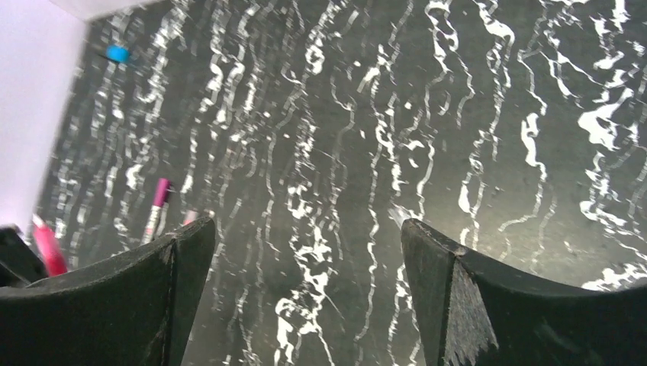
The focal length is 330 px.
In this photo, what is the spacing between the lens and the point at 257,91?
467 millimetres

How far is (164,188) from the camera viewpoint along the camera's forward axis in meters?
0.486

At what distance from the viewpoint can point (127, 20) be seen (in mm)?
650

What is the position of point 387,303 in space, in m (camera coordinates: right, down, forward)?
(0.063, 0.117, 0.330)

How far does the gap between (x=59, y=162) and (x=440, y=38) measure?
27.51 inches

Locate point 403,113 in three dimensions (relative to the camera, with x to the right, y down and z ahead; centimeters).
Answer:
(9.0, -8.1, 37.0)

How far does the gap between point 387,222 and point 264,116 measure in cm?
22.4

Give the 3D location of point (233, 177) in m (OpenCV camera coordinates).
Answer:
(-0.122, -0.012, 0.447)

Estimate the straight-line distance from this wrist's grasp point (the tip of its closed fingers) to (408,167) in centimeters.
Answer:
23.0

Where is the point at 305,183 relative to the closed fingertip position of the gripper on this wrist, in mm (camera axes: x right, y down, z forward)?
(-14, -21, 250)

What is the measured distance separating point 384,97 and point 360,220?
145 millimetres

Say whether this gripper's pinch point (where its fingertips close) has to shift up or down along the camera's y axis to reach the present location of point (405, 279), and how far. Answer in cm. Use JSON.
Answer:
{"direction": "down", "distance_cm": 7.5}

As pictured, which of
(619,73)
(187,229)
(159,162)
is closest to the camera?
(187,229)

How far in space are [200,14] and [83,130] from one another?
0.314m

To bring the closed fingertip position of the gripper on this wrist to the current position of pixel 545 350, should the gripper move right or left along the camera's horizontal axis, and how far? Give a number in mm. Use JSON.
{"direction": "right", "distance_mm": 47}

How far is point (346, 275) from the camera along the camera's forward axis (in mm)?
353

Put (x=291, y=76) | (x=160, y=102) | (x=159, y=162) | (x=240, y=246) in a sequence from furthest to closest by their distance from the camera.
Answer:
(x=160, y=102) > (x=159, y=162) > (x=291, y=76) > (x=240, y=246)

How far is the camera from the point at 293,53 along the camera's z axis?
45.6 cm

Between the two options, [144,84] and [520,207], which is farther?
[144,84]

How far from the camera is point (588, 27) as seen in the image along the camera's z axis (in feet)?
1.034

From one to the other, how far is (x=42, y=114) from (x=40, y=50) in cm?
13.0

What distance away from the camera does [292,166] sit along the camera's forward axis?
1.354 ft

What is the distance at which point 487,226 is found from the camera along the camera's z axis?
310 mm

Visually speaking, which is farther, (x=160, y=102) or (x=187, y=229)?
(x=160, y=102)

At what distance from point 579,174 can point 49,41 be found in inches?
36.62

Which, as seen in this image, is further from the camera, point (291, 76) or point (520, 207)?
point (291, 76)

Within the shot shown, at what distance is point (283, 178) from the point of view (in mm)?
414
